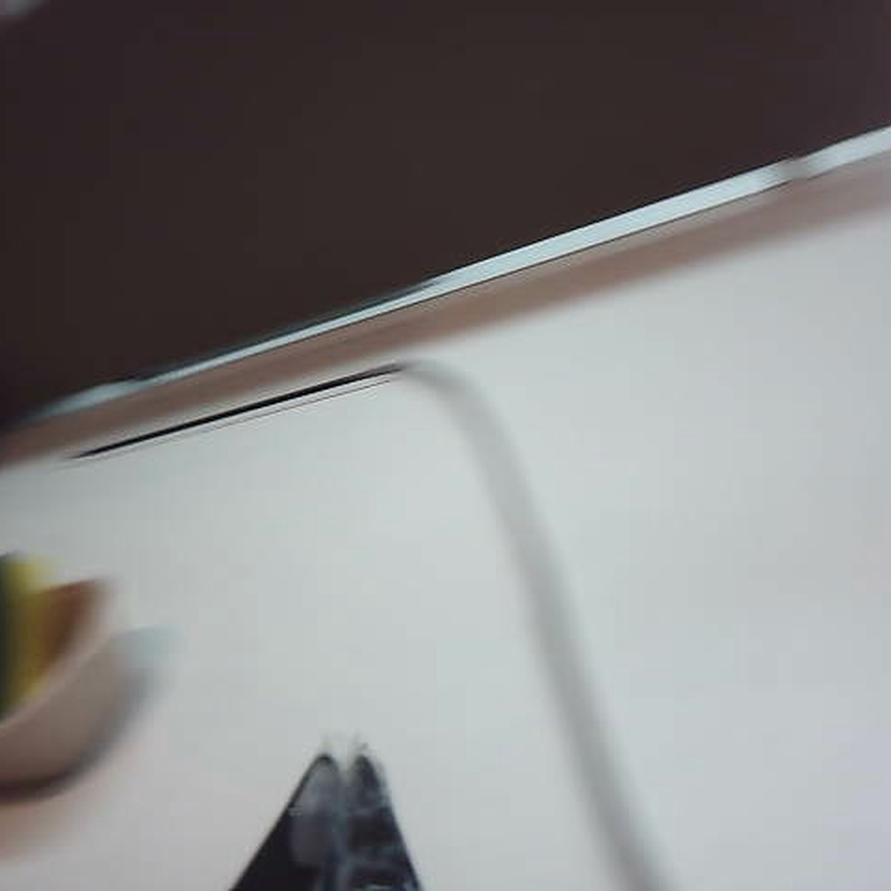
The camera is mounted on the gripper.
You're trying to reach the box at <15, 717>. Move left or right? Left.
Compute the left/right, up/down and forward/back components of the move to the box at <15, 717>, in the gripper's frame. 6.8 inches left, 8.6 inches down and 7.5 inches forward.
